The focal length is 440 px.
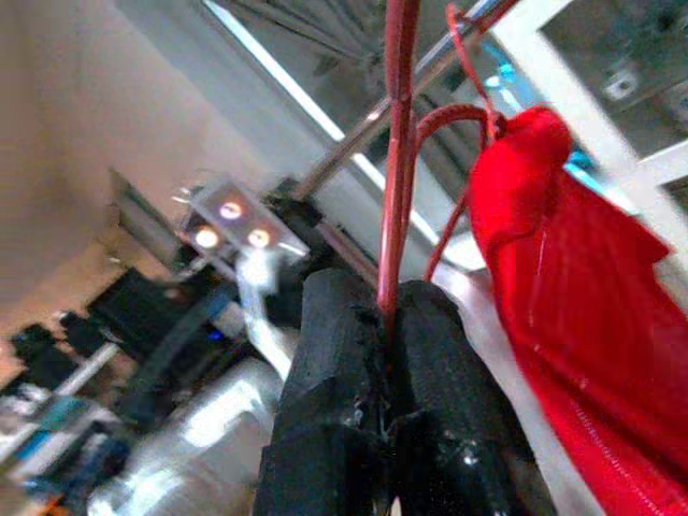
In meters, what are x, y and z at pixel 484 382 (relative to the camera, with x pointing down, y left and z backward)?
(0.019, -0.021, -0.064)

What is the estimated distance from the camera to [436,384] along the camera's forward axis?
6.3cm

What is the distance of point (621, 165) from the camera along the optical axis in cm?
82.4

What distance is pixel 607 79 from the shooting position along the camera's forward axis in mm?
810

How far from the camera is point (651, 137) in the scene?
0.809 meters

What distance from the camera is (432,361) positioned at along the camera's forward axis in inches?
2.59

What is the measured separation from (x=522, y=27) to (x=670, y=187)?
407 mm

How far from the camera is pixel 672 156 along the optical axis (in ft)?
2.539

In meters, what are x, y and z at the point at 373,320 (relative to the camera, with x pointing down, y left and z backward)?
(0.011, -0.005, -0.072)

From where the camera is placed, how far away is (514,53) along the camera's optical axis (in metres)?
0.803

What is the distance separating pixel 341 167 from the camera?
1.701 feet

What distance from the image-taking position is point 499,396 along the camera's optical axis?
2.50 inches

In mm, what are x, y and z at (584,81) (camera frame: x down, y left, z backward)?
(-319, -443, -797)
